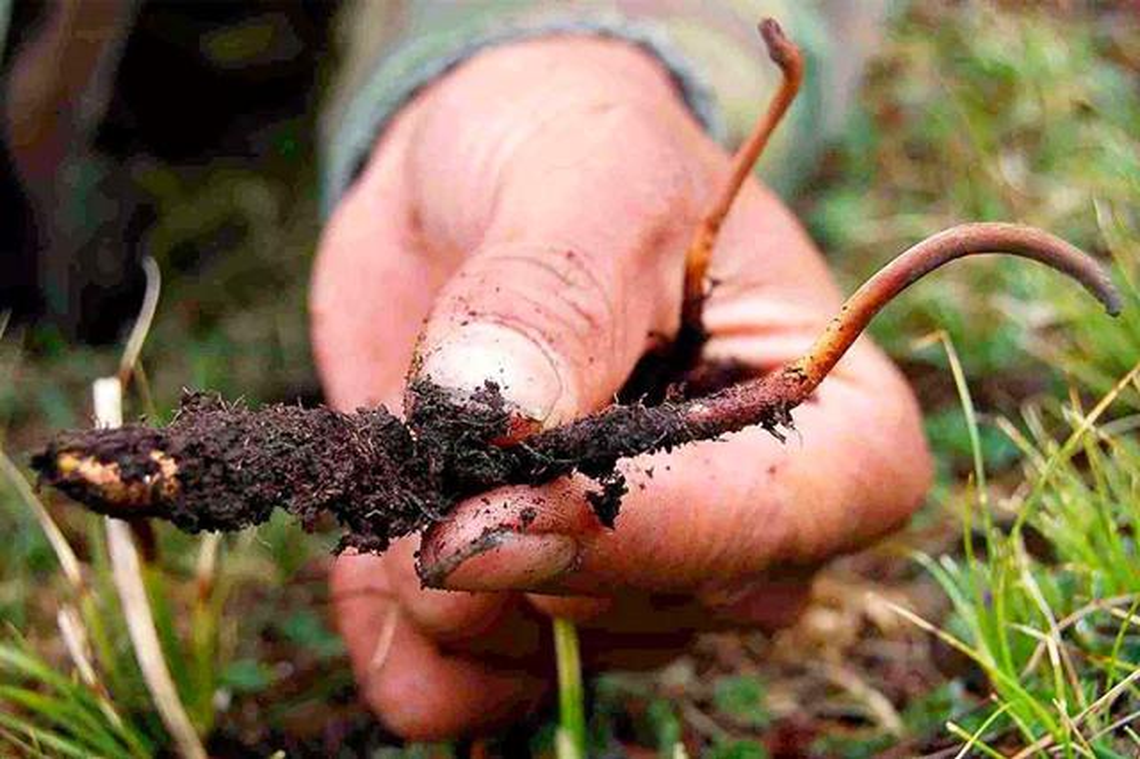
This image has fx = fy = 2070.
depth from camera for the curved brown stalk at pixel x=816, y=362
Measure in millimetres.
Roughly 222 mm from the viewpoint.
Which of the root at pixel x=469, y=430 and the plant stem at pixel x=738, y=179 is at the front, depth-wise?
The root is nearer.
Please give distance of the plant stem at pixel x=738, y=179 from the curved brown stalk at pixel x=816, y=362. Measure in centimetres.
It comes to 3.9 cm.
